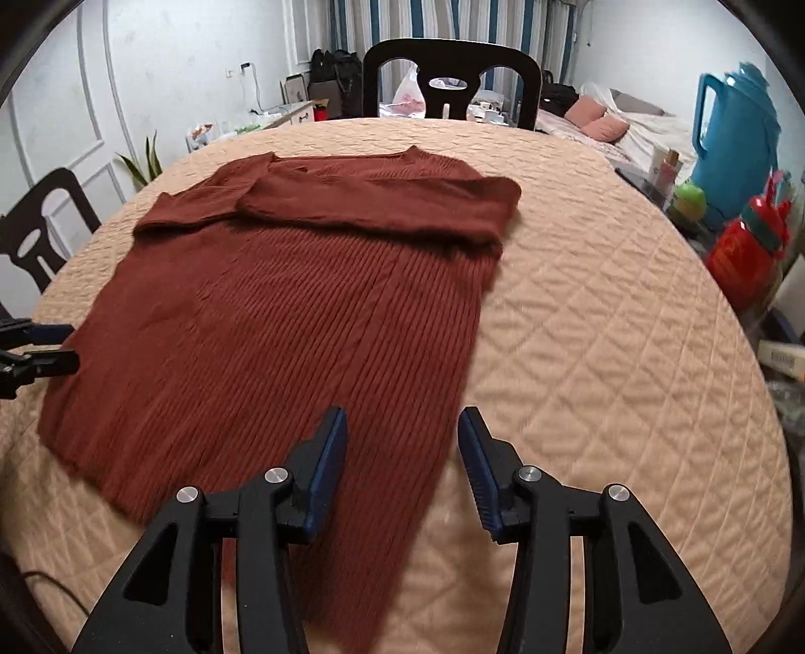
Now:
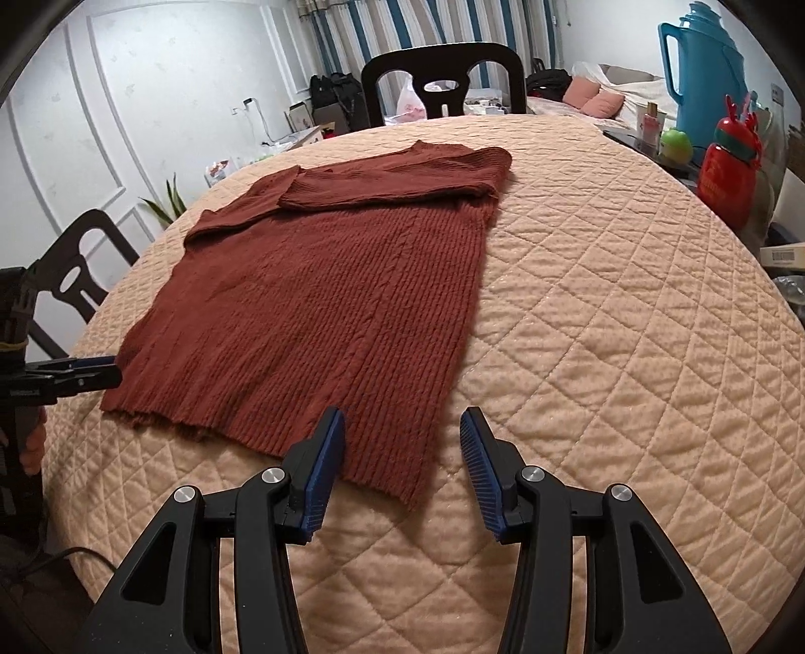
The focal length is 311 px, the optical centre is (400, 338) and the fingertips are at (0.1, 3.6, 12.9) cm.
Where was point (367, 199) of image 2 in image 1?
[340, 222]
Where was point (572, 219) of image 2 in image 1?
[582, 292]
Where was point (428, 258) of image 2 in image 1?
[405, 334]
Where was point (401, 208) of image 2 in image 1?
[380, 242]
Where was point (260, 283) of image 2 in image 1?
[197, 323]
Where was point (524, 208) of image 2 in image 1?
[528, 266]
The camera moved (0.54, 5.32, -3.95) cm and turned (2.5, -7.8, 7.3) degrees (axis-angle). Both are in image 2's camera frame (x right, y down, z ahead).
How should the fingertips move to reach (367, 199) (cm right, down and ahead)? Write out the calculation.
Match in image 1: (340, 222)
Lens distortion: too large to triangulate
Depth ≈ 25.3 cm
Right of the camera ≈ -2.9 cm
Down from the camera ≈ -12.2 cm
From the fingertips = (right, down, depth) - fingertips = (-2.9, -12.2, 25.3) - (0.1, 3.6, 12.9) = (-3.0, -15.8, 12.4) cm
Is that point where the fingertips would close? no
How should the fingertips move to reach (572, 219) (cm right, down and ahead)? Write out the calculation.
Match in image 1: (582, 292)
Lens distortion: too large to triangulate
Depth ≈ 20.5 cm
Right of the camera ≈ 13.7 cm
Down from the camera ≈ -9.4 cm
From the fingertips = (right, down, depth) - fingertips = (13.7, -9.4, 20.5) - (0.1, 3.6, 12.9) = (13.6, -13.0, 7.6) cm
Is that point where the fingertips would close? no
